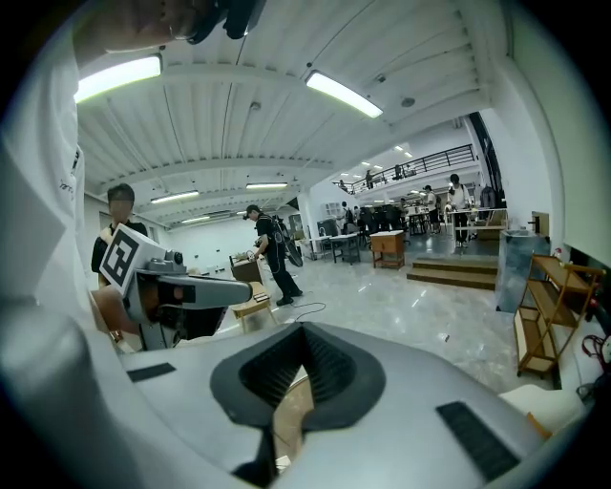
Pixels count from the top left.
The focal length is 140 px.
**Question:** Depth of the spot at pixel column 202, row 236 from the viewer?
[1] 44.9 ft
[2] 15.0 ft
[3] 26.0 ft
**Answer:** 2

**Question:** Compute the depth of the spot at pixel column 413, row 262 in camera coordinates.
[1] 7.6 ft
[2] 4.7 ft
[3] 12.2 ft
[4] 2.9 ft
**Answer:** 1

**Question:** Assess if the spot at pixel column 292, row 174 is at a larger distance from the camera than the spot at pixel column 288, row 156.
[1] No
[2] Yes
**Answer:** 2

**Question:** Find the real distance, not the image one, between the spot at pixel column 292, row 174 and the spot at pixel column 202, row 236.
[1] 12.5 ft
[2] 7.1 ft
[3] 22.2 ft
**Answer:** 1

**Question:** What distance separates the spot at pixel column 204, row 211 from the camera?
[1] 23.3 ft
[2] 36.5 ft
[3] 57.2 ft
[4] 14.8 ft
**Answer:** 4

